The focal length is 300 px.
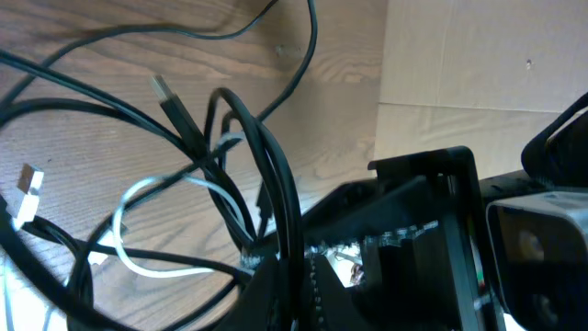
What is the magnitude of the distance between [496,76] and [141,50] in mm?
830

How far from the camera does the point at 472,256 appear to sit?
12.4 centimetres

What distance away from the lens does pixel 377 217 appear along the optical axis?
0.12 meters

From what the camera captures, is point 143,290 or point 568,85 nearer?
point 143,290

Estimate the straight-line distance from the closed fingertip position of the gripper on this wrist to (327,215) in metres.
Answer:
0.04

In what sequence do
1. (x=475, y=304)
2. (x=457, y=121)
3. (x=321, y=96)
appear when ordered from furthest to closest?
1. (x=457, y=121)
2. (x=321, y=96)
3. (x=475, y=304)

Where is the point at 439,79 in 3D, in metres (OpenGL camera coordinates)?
(0.404, 0.243, -0.835)

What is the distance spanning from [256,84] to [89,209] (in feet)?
0.88

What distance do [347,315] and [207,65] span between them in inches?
14.06

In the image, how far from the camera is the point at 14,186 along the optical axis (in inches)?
8.91

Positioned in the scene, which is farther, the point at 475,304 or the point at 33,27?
the point at 33,27

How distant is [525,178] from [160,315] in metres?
0.40

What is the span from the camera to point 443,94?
839mm

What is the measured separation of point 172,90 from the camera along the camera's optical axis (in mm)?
326

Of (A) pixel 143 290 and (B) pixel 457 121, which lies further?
(B) pixel 457 121

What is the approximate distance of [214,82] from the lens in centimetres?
37.5

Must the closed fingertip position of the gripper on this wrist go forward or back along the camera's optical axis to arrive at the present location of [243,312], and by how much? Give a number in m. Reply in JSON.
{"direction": "back", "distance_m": 0.035}

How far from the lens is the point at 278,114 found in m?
0.50

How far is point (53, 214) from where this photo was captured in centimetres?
25.1

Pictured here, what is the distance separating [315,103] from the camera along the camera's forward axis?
602mm

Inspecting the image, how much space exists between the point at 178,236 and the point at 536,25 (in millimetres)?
897

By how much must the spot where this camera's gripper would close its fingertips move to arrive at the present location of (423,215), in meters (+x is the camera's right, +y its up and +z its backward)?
(0.055, 0.013, -0.031)

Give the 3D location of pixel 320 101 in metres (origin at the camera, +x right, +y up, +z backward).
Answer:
(0.050, 0.132, -0.616)

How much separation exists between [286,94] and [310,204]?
26.0 centimetres

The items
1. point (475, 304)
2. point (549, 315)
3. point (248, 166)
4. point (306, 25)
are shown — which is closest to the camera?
point (549, 315)

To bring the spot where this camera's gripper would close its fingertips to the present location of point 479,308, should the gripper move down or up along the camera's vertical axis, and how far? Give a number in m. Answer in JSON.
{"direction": "down", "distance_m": 0.025}

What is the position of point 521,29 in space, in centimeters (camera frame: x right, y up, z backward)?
(54.9, 33.1, -71.9)
